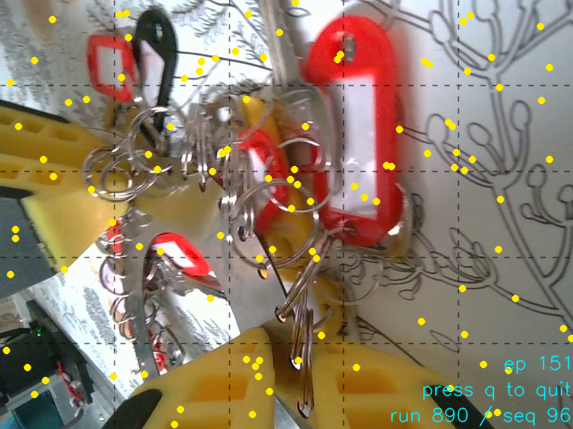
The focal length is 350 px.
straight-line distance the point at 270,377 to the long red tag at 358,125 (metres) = 0.054
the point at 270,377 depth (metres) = 0.067
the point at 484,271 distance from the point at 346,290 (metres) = 0.036
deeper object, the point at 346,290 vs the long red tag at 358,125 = point at 346,290
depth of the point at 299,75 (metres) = 0.082
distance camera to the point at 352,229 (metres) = 0.082
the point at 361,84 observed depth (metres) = 0.070
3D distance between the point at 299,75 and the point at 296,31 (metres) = 0.010
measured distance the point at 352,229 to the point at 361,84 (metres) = 0.032
